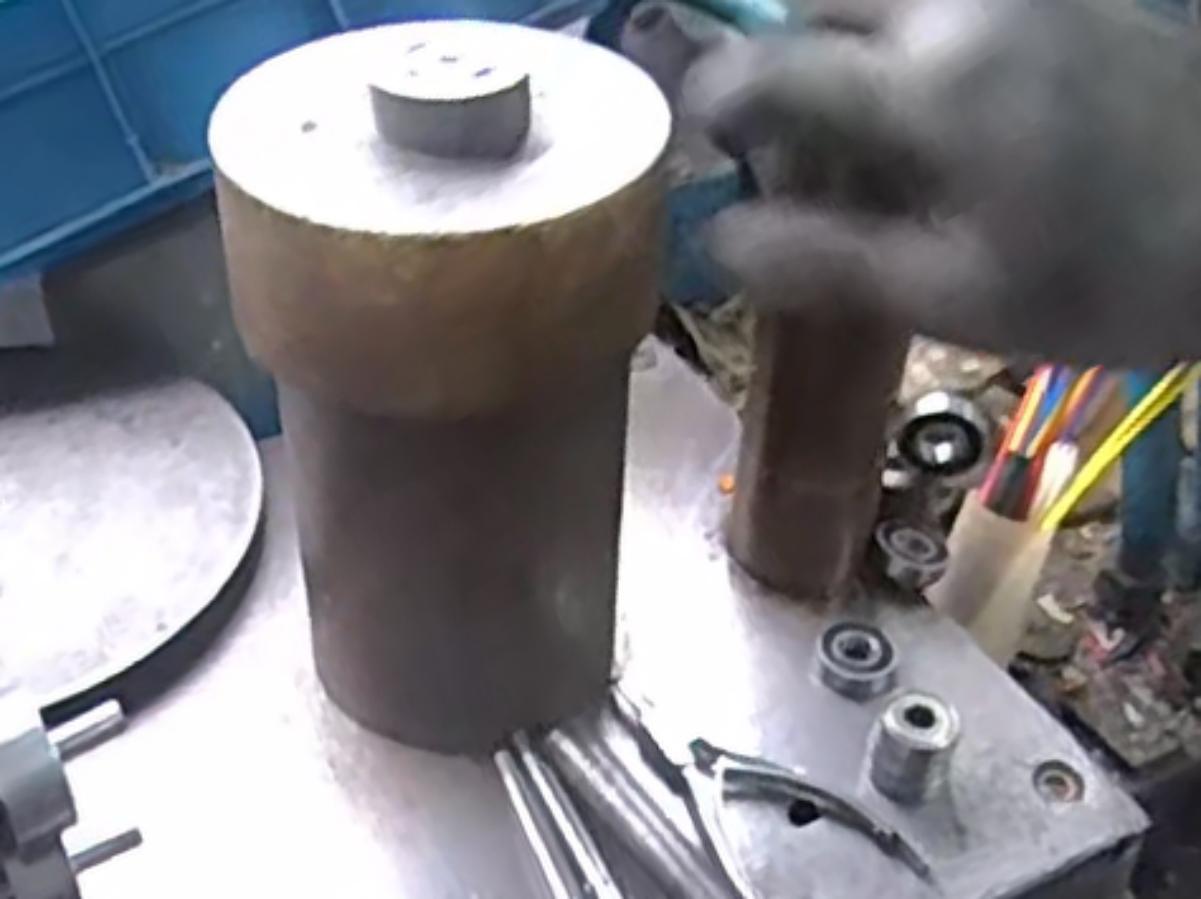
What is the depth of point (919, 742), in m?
0.557
